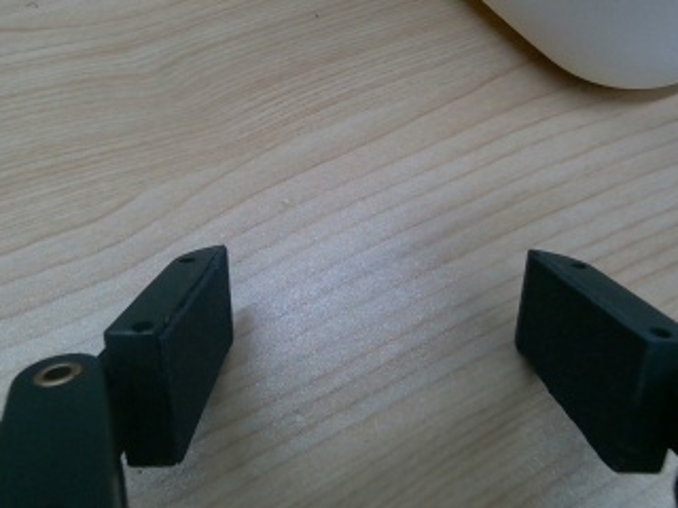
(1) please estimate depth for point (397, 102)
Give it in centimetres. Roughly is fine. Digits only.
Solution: 14
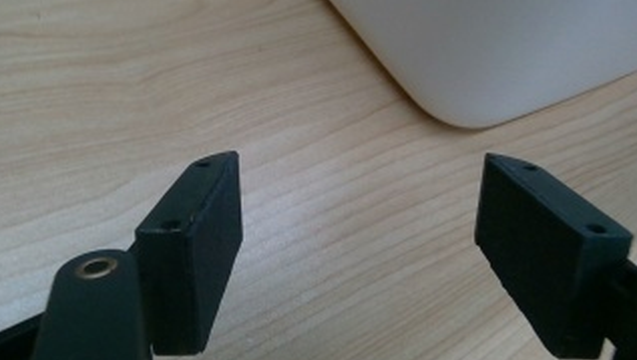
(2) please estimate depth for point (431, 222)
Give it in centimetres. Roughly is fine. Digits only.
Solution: 18
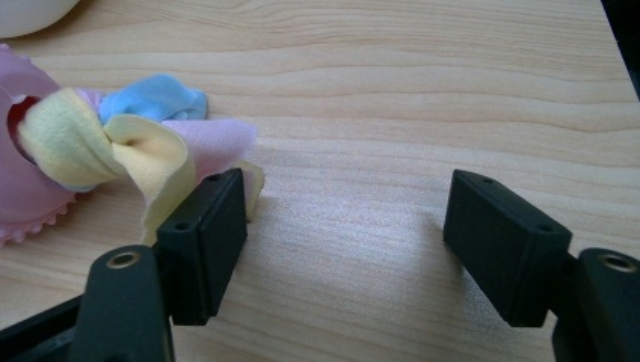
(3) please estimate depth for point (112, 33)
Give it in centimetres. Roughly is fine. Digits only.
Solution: 15
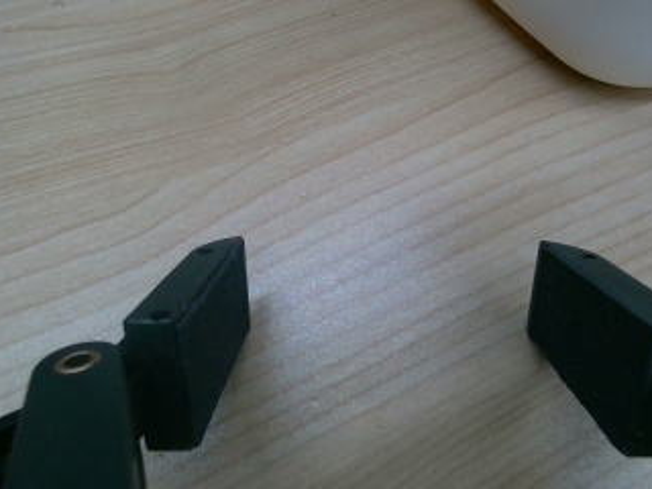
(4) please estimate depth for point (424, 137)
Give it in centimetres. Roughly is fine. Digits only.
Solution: 13
